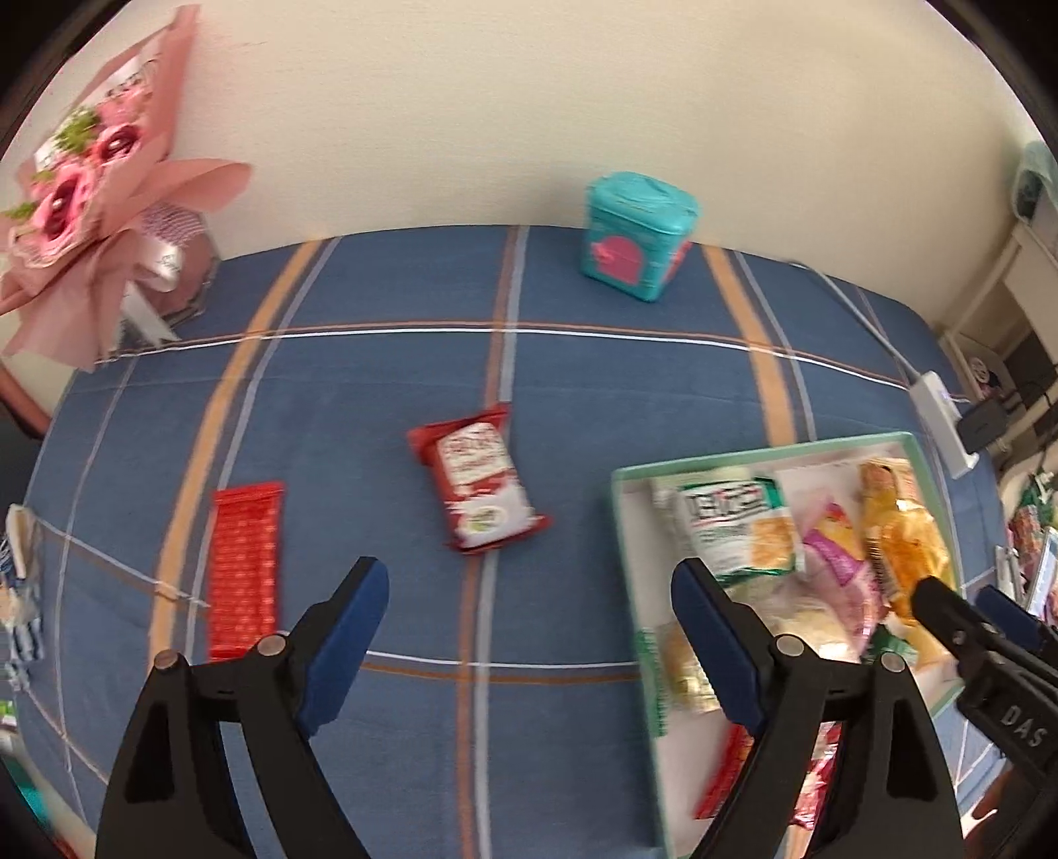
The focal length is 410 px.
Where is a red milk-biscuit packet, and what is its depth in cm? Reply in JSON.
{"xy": [490, 511], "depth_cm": 21.1}
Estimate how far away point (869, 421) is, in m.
0.27
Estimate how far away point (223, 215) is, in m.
0.31
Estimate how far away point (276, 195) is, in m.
0.31
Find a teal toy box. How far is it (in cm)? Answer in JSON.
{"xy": [641, 219], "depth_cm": 25.3}
